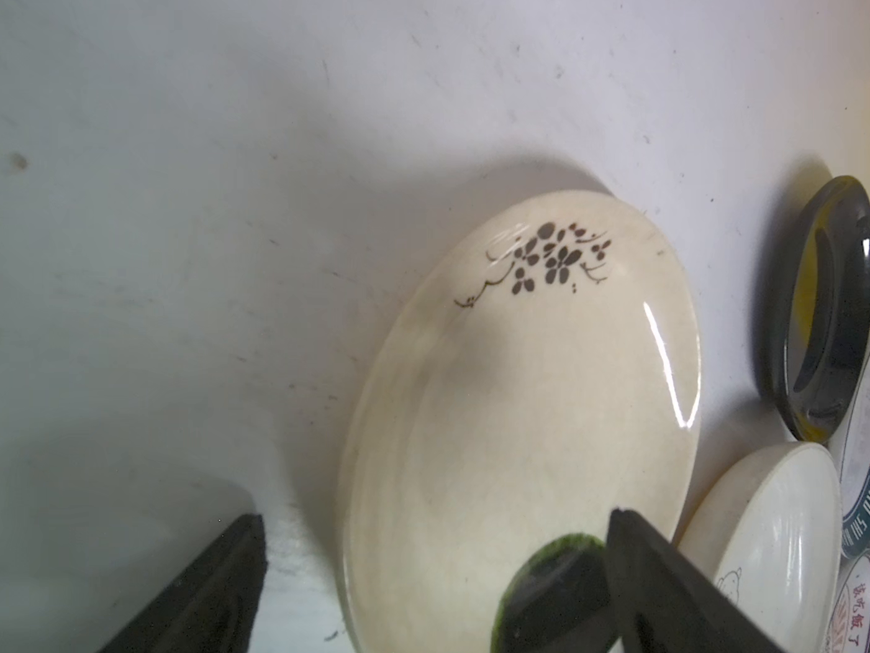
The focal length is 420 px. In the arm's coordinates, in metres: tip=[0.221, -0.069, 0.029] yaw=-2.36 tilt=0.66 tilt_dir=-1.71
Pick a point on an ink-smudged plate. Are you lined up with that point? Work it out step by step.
Ink-smudged plate: at (527, 418)
Going straight down, the gripper lands at: (390, 493)
Offset right in the image ≈ 0.049 m
Offset up in the image ≈ 0.010 m
Image right, in the arm's axes = (cos(yaw), sin(yaw)) = (cos(-2.36), sin(-2.36)) = (-0.710, -0.704)
Image up, in the arm's axes = (-sin(yaw), cos(yaw)) = (0.704, -0.710)
Move = offset right × image right + offset up × image up = 0.049 × (-0.710, -0.704) + 0.010 × (0.704, -0.710) = (-0.028, -0.042) m
Goal = tip + move = (0.221, -0.069) + (-0.028, -0.042) = (0.193, -0.111) m
Length of the move = √((-0.028)² + (-0.042)²) = 0.050 m
Lined up (within 0.02 m)? 0.050 ≥ 0.02, so no
